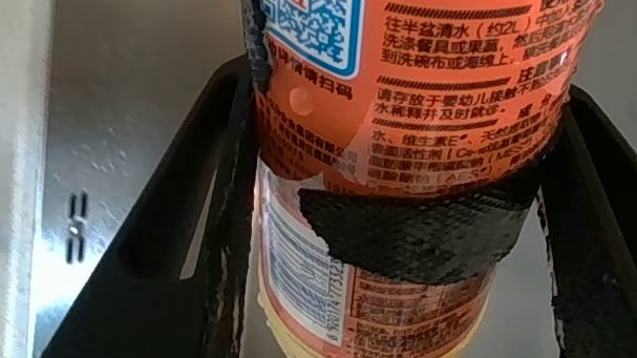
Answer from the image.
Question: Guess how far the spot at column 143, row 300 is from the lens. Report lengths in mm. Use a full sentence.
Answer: In camera coordinates, the spot at column 143, row 300 has a depth of 85 mm.

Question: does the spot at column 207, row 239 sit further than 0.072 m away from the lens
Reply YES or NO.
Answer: YES

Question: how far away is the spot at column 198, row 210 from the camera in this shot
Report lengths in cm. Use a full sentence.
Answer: The estimated depth of the spot at column 198, row 210 from the camera is 10 cm.

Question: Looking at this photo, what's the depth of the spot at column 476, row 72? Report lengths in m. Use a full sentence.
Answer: The camera is separated from the spot at column 476, row 72 by 0.09 m.

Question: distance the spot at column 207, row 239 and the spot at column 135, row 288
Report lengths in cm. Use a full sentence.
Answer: Measured in 3D, the distance from the spot at column 207, row 239 to the spot at column 135, row 288 is 1 cm.

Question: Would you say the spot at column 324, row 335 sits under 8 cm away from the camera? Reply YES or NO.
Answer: NO

